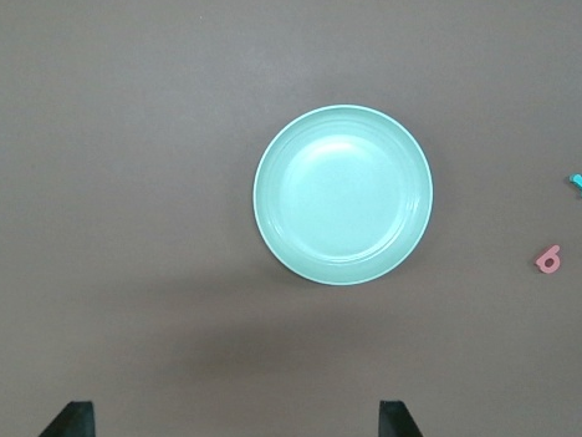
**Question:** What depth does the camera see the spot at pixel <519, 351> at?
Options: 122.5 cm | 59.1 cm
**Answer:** 59.1 cm

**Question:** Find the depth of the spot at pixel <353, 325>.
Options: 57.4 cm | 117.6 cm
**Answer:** 57.4 cm

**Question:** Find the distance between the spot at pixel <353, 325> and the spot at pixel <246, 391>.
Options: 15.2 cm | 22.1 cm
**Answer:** 15.2 cm

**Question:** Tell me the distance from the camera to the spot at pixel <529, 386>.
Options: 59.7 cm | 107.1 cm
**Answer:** 59.7 cm

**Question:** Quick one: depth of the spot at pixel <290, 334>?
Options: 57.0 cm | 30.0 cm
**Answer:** 57.0 cm

